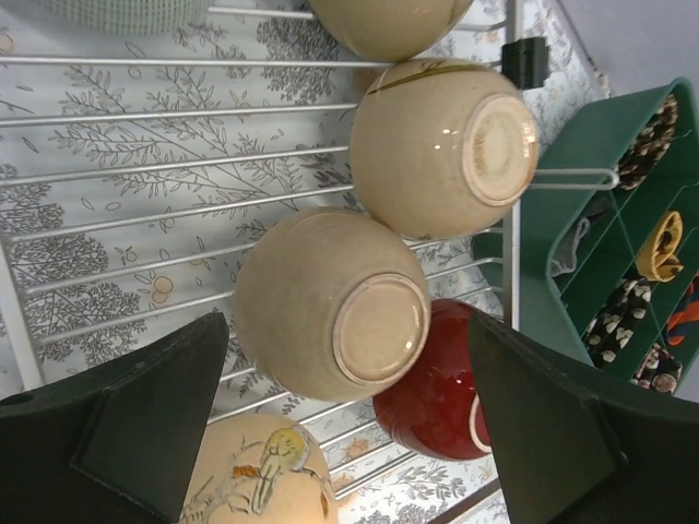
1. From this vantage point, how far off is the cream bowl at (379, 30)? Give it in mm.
219 mm
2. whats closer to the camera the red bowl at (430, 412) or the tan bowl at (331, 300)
the tan bowl
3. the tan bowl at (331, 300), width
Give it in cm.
10.3 cm
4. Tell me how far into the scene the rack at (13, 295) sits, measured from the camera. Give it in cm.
16.5 cm
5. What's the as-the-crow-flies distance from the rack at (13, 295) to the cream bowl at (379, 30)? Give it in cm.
20.4 cm
